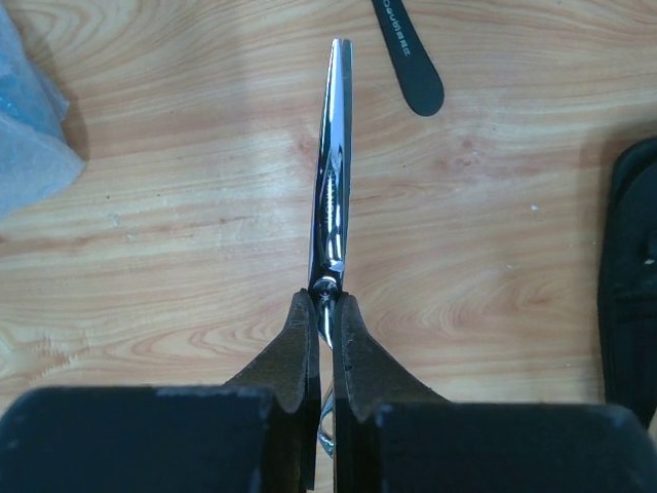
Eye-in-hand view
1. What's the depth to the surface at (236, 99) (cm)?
It's roughly 25.2cm from the lens.
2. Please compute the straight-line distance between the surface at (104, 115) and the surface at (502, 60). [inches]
8.9in
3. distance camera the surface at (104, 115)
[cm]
Maybe 25.6cm.
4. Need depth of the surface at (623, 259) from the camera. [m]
About 0.267m.
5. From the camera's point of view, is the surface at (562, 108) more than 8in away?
Yes
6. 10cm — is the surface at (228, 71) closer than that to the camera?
No
